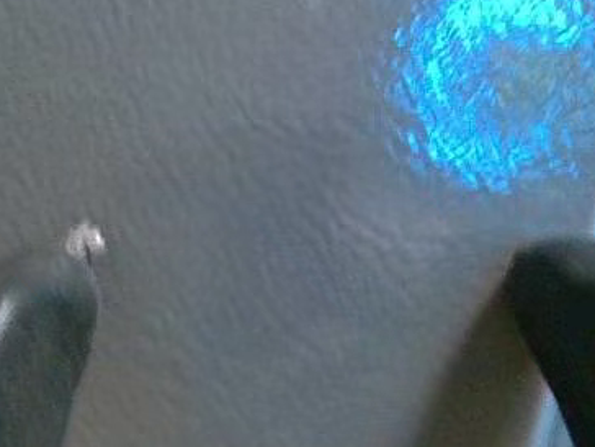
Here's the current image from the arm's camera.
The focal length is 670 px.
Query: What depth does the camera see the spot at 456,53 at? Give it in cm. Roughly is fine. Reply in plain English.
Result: The estimated depth of the spot at 456,53 from the camera is 10 centimeters.
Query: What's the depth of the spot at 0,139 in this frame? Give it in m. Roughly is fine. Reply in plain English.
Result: The camera sees the spot at 0,139 at a depth of 0.10 meters.
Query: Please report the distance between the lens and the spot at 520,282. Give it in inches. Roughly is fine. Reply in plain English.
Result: In camera coordinates, the spot at 520,282 has a depth of 4 inches.
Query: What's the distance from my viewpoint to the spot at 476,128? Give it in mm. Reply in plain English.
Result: The estimated depth of the spot at 476,128 from the camera is 100 millimeters.
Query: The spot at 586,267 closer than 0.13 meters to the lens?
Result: Yes
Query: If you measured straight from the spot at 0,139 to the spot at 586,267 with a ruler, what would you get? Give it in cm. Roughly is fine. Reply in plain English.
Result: The spot at 586,267 lies at a distance from the spot at 0,139 of about 8 centimeters.
